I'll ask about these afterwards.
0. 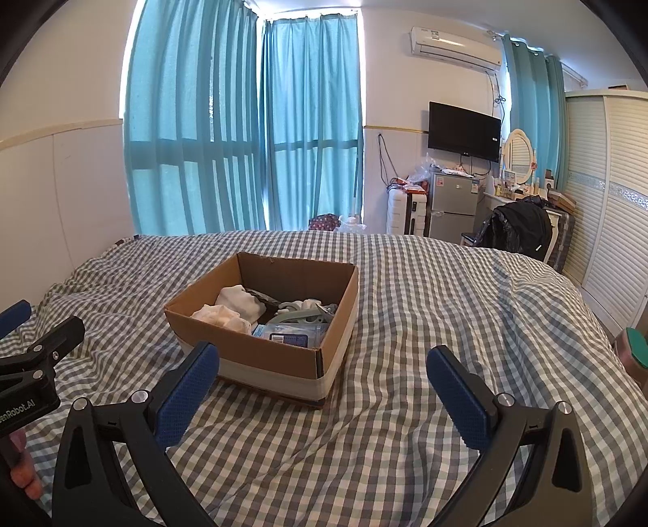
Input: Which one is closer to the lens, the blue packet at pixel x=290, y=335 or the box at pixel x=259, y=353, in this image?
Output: the box
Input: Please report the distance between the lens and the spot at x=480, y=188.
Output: 182.2 cm
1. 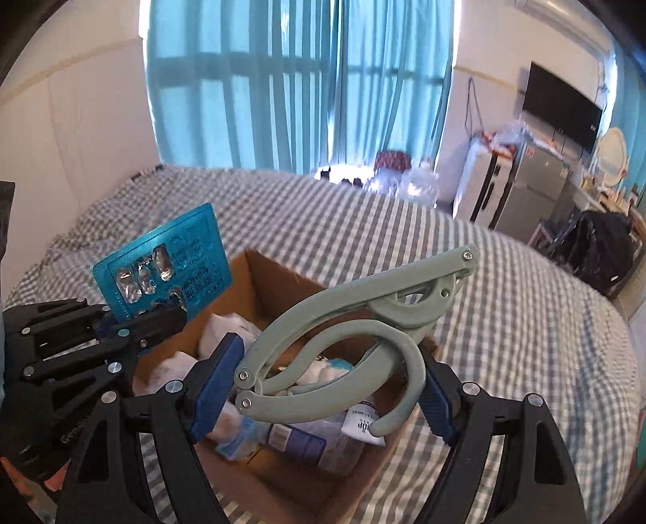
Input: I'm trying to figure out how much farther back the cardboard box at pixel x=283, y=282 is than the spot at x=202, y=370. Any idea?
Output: 17.1 cm
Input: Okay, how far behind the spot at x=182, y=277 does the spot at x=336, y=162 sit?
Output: 199.6 cm
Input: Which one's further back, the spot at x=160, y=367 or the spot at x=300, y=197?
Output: the spot at x=300, y=197
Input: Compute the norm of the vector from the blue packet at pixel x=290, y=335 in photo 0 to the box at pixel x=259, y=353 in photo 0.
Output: 7.0 cm
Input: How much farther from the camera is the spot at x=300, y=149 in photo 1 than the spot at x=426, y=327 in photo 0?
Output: 123.0 cm
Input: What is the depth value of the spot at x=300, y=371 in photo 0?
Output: 23.7 cm
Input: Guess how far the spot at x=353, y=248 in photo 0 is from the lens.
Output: 62.0 cm
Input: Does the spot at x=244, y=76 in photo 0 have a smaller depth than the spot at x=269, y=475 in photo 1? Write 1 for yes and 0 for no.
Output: 0
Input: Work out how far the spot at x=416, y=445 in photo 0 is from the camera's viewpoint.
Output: 20.5 cm
